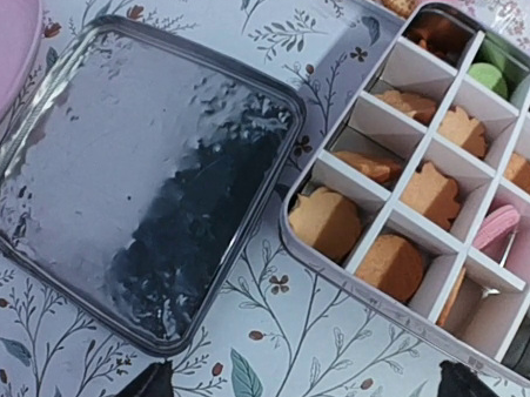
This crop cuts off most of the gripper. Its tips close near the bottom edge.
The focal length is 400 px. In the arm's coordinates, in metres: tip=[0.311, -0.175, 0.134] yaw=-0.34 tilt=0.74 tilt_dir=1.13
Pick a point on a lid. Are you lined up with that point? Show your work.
Lid: at (129, 183)
Where the gripper would land if lowered vertically: (288, 338)
Error right in the image ≈ -0.100 m
Error up in the image ≈ 0.090 m
Image right, in the arm's axes = (cos(yaw), sin(yaw)) = (cos(-0.34), sin(-0.34)) = (0.943, -0.333)
Image up, in the arm's axes = (-sin(yaw), cos(yaw)) = (0.333, 0.943)
Move = error right × image right + error up × image up = -0.100 × (0.943, -0.333) + 0.090 × (0.333, 0.943) = (-0.064, 0.118) m
New position = tip + move = (0.311, -0.175) + (-0.064, 0.118) = (0.247, -0.057) m
Distance to move = √((-0.064)² + 0.118²) = 0.134 m
Lined up (within 0.02 m)? 0.134 ≥ 0.02, so no
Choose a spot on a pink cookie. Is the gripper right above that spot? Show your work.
Pink cookie: at (503, 219)
Where the gripper would land if lowered vertically: (288, 338)
Error right in the image ≈ 0.114 m
Error up in the image ≈ 0.062 m
Image right, in the arm's axes = (cos(yaw), sin(yaw)) = (cos(-0.34), sin(-0.34)) = (0.943, -0.333)
Image up, in the arm's axes = (-sin(yaw), cos(yaw)) = (0.333, 0.943)
Move = error right × image right + error up × image up = 0.114 × (0.943, -0.333) + 0.062 × (0.333, 0.943) = (0.128, 0.021) m
New position = tip + move = (0.311, -0.175) + (0.128, 0.021) = (0.439, -0.154) m
Distance to move = √(0.128² + 0.021²) = 0.130 m
Lined up (within 0.02 m)? 0.130 ≥ 0.02, so no
